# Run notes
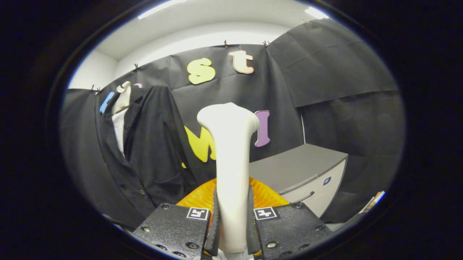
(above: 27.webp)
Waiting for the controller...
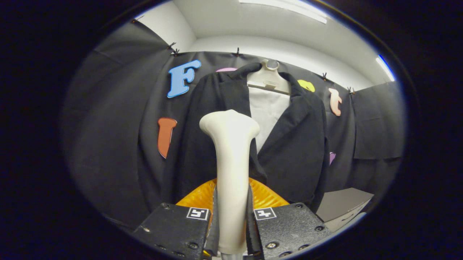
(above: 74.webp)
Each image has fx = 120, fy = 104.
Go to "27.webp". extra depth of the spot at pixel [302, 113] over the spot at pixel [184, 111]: 5.5 inches
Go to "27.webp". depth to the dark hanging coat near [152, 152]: 11.6 inches
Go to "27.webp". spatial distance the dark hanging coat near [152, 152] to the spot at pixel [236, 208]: 13.2 inches
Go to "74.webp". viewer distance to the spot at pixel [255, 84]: 11.5 inches
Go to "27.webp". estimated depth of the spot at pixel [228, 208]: 3.4 inches
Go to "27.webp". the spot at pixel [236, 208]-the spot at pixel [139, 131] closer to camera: the spot at pixel [236, 208]
